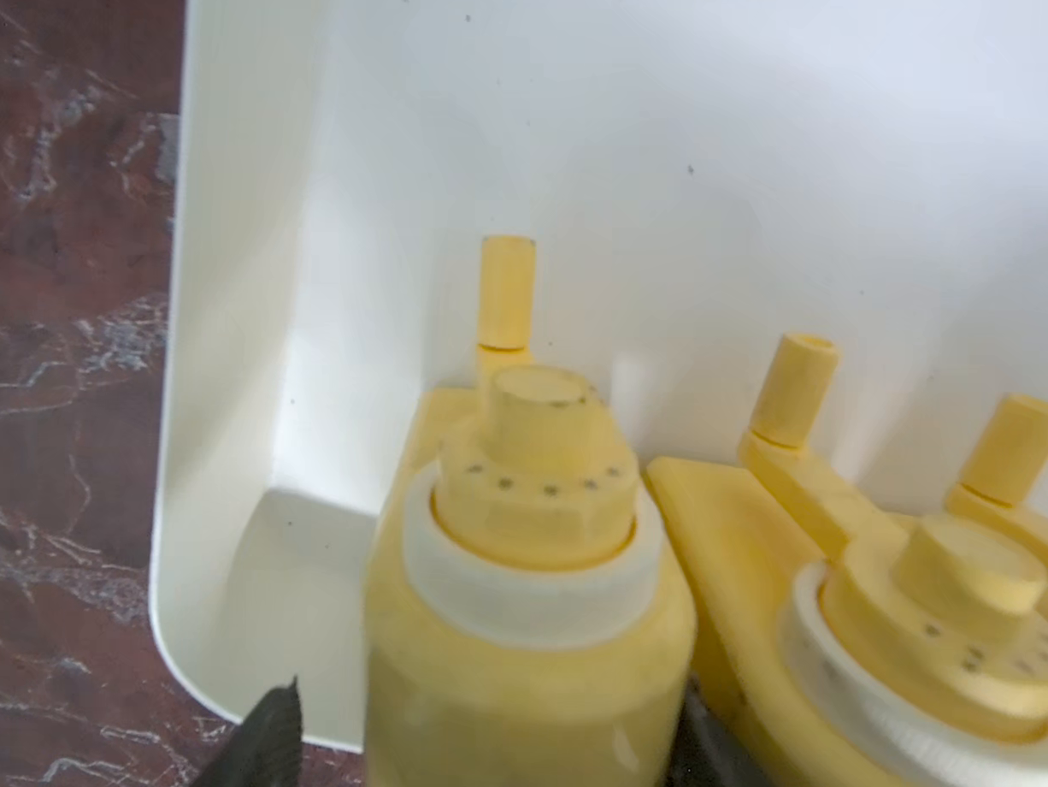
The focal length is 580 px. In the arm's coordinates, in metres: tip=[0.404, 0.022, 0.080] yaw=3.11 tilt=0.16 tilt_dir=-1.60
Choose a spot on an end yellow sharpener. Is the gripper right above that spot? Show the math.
End yellow sharpener: pixel (526, 670)
Going straight down, the gripper lands at: (474, 708)
Gap right in the picture: about 0.006 m
Gap up in the picture: about 0.028 m
Picture right, in the arm's axes = (cos(yaw), sin(yaw)) = (cos(3.11), sin(3.11)) = (-1.000, 0.032)
Picture up, in the arm's axes = (-sin(yaw), cos(yaw)) = (-0.032, -1.000)
Move = gap right * picture right + gap up * picture up = 0.006 * (-1.000, 0.032) + 0.028 * (-0.032, -1.000) = (-0.007, -0.028) m
New position = tip + move = (0.404, 0.022) + (-0.007, -0.028) = (0.397, -0.006) m
Length of the move = sqrt((-0.007)^2 + (-0.028)^2) = 0.029 m
Lined up (within 0.02 m)? 0.029 >= 0.02, so no
